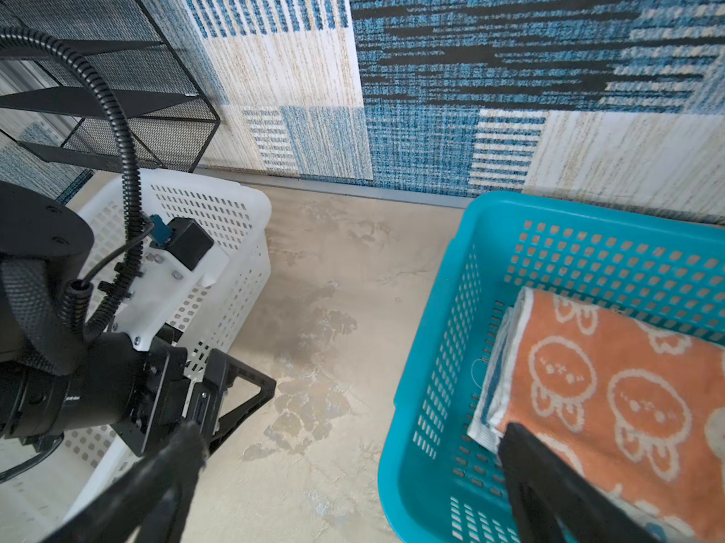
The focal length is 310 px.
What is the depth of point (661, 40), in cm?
26.1
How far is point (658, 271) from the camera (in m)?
0.258
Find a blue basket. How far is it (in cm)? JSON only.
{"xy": [705, 281], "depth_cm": 24.6}
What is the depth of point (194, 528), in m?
0.287
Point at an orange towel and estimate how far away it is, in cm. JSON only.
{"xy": [666, 415], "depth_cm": 22.8}
